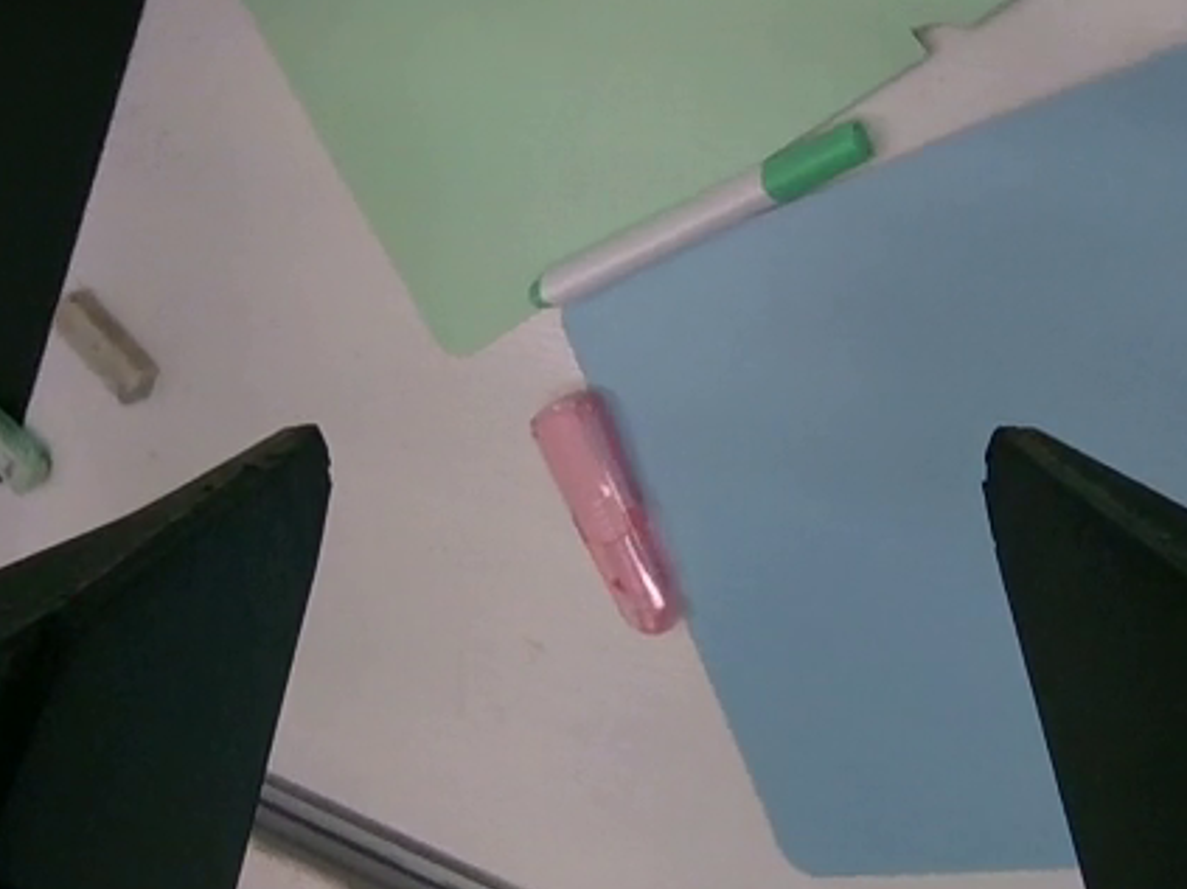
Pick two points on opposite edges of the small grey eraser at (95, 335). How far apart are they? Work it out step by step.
Real span: about 5.7 cm
Endpoints: (64, 301), (149, 394)
Span in the image = sqrt((149 - 64)^2 + (394 - 301)^2) = 126 px
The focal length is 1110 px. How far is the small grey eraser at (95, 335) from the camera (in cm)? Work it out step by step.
Depth = focal length * real span / span in the image = 1110 * 5.7 / 126 = 50.2 cm
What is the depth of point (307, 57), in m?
0.40
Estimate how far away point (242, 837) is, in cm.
12.1
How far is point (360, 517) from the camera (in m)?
0.44
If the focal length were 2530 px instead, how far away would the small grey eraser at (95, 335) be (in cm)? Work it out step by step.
Depth = focal length * real span / span in the image = 2530 * 5.7 / 126 = 114.5 cm
